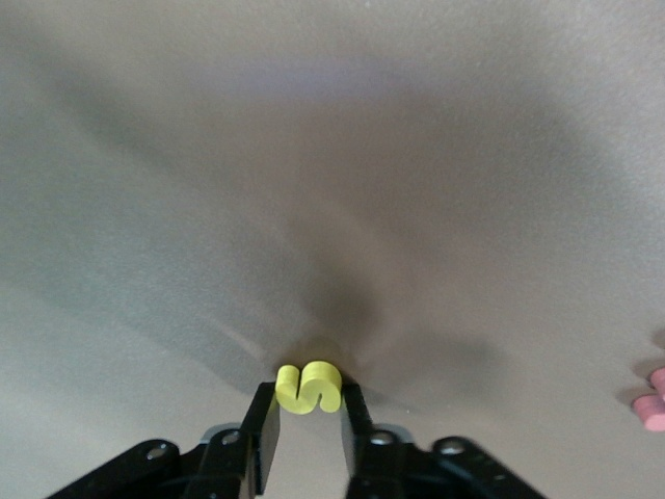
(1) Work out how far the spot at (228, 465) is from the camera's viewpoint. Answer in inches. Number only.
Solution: 4.0
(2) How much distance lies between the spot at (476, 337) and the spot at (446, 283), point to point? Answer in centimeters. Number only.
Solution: 2.4
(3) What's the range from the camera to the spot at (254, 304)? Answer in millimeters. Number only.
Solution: 139
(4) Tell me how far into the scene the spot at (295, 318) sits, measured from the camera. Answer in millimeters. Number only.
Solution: 140
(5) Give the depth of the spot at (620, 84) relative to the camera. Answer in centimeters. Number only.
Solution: 9.0
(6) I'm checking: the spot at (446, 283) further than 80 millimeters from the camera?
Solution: yes
